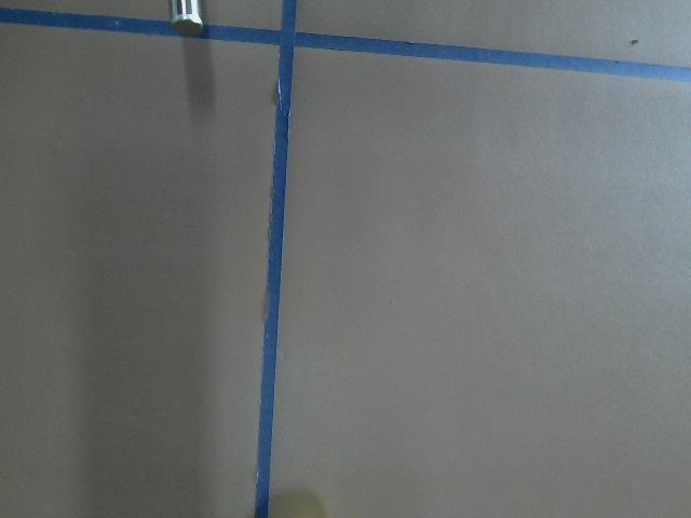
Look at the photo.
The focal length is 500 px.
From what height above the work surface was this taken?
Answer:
about 367 mm
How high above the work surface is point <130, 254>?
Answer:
about 0 mm
